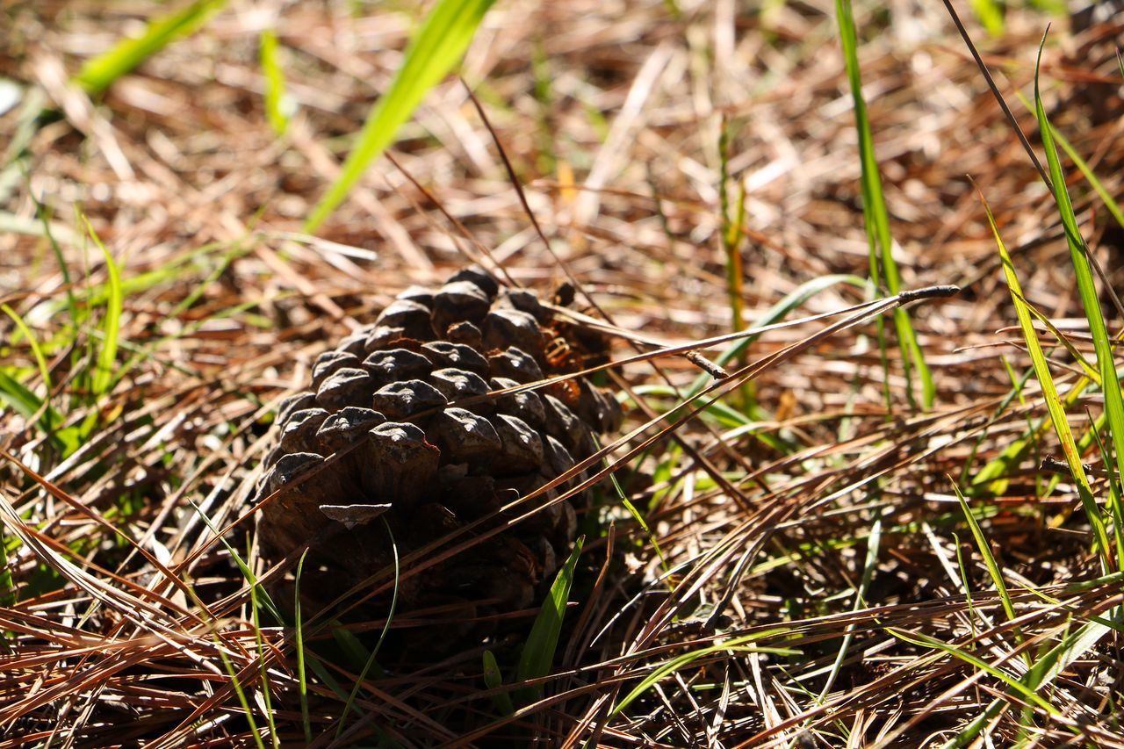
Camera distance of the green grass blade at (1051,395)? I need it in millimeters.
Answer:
282 millimeters
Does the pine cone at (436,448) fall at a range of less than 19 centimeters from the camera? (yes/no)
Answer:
no
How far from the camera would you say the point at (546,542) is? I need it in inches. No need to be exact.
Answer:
12 inches
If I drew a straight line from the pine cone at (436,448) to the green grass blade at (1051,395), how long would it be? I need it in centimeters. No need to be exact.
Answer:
13 centimeters
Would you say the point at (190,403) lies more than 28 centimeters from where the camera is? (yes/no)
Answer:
yes
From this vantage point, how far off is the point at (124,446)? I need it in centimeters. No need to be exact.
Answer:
35 centimeters
